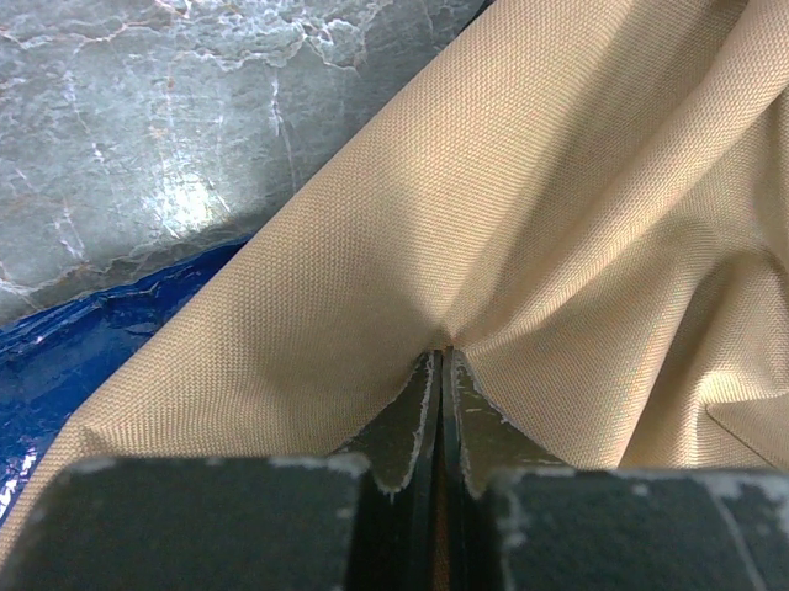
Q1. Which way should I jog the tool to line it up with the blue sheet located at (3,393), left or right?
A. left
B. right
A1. A

